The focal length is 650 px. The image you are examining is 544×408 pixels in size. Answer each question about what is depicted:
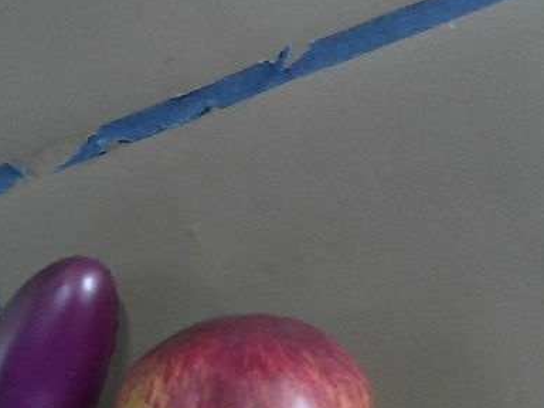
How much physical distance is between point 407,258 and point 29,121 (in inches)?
5.60

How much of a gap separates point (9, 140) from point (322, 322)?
0.130 metres

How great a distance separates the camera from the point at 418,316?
0.210m

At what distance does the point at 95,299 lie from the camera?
0.663 feet

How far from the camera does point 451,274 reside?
0.209 m

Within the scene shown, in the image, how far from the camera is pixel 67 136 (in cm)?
23.3

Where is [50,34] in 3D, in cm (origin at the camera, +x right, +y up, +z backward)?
(-8.2, 6.2, -23.6)

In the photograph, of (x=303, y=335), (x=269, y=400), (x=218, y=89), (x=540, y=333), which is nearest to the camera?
(x=269, y=400)

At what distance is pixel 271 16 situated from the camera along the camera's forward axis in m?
0.222

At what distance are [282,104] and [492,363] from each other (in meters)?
0.105

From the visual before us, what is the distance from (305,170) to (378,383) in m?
0.072

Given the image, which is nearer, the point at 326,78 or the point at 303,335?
the point at 303,335

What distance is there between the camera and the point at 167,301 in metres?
0.224

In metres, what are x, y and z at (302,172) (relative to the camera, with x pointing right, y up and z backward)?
(0.010, 0.011, -0.218)

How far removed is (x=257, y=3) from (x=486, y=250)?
0.111m

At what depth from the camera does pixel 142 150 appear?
0.748 feet

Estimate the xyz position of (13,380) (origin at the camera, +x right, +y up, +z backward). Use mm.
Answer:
(-75, -51, -191)

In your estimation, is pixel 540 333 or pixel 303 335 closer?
pixel 303 335

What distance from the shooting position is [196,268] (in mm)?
223

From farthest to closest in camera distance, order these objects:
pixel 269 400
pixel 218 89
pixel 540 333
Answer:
pixel 218 89
pixel 540 333
pixel 269 400

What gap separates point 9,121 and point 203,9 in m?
0.083

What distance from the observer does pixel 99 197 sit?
0.754ft

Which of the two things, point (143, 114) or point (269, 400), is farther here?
point (143, 114)
